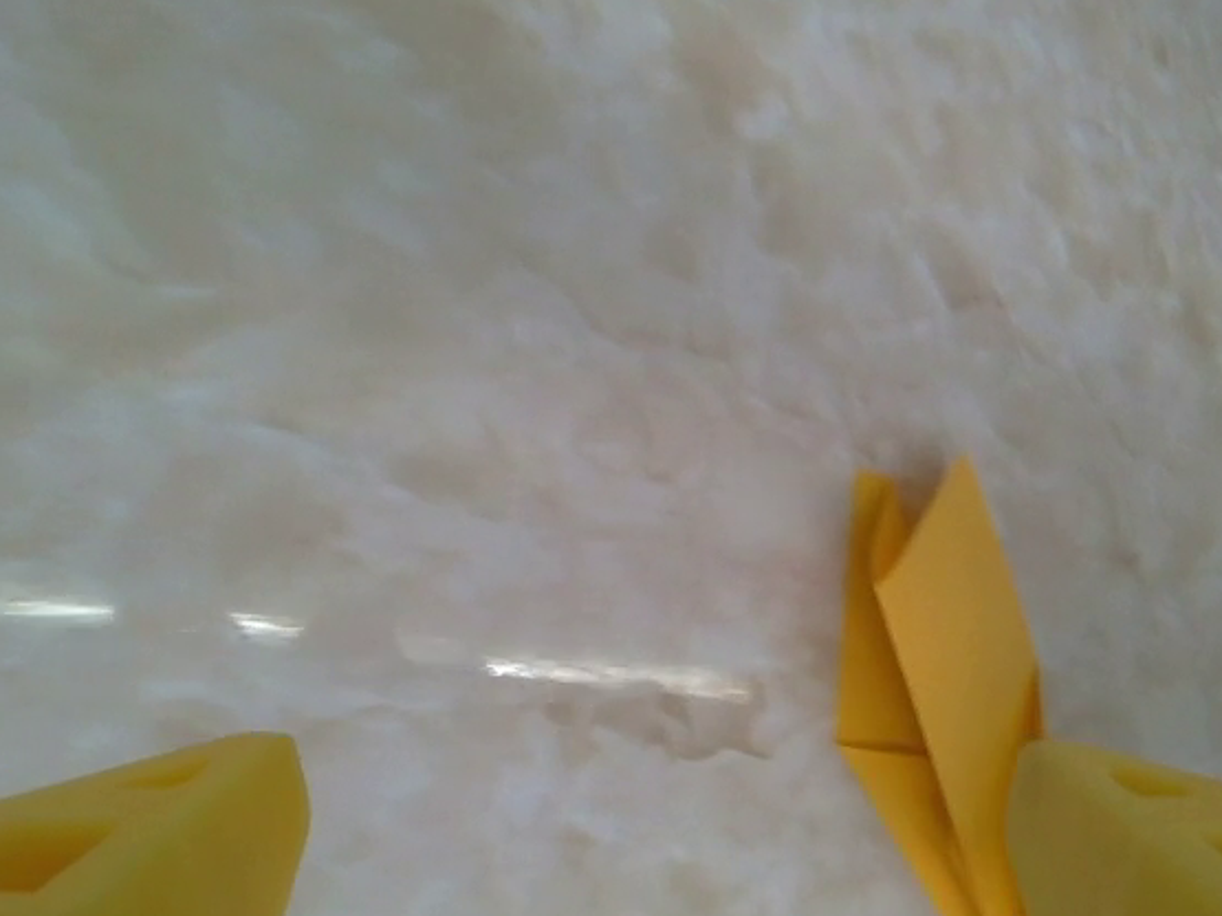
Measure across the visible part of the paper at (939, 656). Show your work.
Real size ≈ 14.5 cm
Edges: (939, 492), (939, 908)
Size in pixels = 908 - 492 = 416 px
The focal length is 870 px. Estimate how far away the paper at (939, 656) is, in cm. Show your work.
Distance = focal length * real size / size in pixels = 870 * 14.5 / 416 = 30.3 cm
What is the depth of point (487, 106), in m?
0.256
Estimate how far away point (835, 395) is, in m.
0.307
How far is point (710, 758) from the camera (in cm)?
26.8
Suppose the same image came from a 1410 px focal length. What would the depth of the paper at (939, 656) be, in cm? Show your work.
Distance = focal length * real size / size in pixels = 1410 * 14.5 / 416 = 49.1 cm
